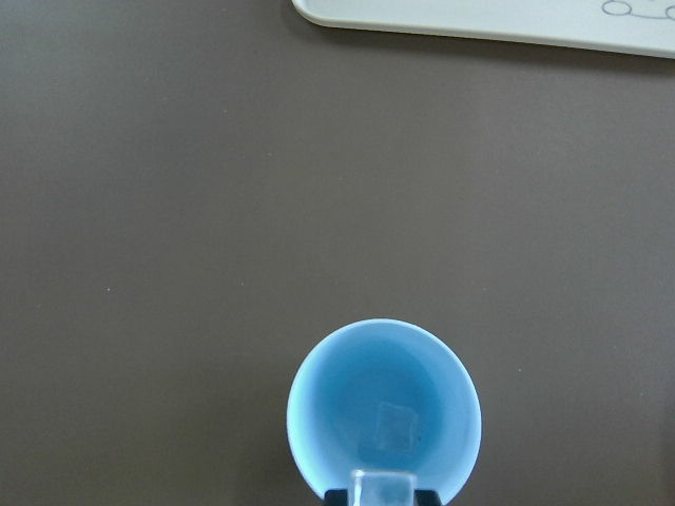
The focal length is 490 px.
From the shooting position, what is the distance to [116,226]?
30.9 centimetres

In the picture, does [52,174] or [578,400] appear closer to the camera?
[578,400]

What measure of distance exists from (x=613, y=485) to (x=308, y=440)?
167 millimetres

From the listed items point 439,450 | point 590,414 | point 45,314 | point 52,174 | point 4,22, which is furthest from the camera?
point 4,22

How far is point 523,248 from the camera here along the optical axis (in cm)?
29.0

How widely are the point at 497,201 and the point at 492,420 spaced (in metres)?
0.128

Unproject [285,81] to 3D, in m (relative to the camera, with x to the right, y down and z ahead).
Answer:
(-0.036, -0.116, 0.331)

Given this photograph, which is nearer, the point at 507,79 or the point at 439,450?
the point at 439,450

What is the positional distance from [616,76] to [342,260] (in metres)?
0.217

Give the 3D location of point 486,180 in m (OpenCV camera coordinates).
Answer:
(0.092, -0.044, 0.303)

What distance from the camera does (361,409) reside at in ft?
0.863

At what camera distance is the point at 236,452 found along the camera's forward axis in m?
0.267

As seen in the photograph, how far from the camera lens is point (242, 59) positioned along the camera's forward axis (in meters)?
0.338

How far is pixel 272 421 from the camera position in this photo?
0.271 meters

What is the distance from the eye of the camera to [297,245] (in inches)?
11.76

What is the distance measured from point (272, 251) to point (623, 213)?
0.213 metres

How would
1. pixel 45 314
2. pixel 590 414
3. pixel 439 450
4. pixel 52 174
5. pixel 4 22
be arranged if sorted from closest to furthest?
pixel 439 450 < pixel 590 414 < pixel 45 314 < pixel 52 174 < pixel 4 22

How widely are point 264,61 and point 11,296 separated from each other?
0.222 m

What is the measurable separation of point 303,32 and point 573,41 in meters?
0.180

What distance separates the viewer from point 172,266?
29.9 centimetres

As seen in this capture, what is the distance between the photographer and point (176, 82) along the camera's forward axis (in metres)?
0.336

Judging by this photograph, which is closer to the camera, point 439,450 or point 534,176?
point 439,450

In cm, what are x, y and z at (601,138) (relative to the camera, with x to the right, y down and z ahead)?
(16.5, -7.1, 30.6)
